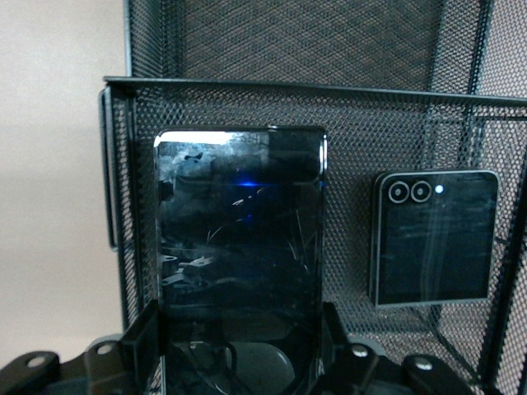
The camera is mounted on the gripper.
Operator: I'm curious how wide the flip phone at (433, 239) is. A rough figure will do.
Robot: 0.07m
Operator: Tell which is farther away: the black phone at (239, 271) or the flip phone at (433, 239).
Robot: The flip phone
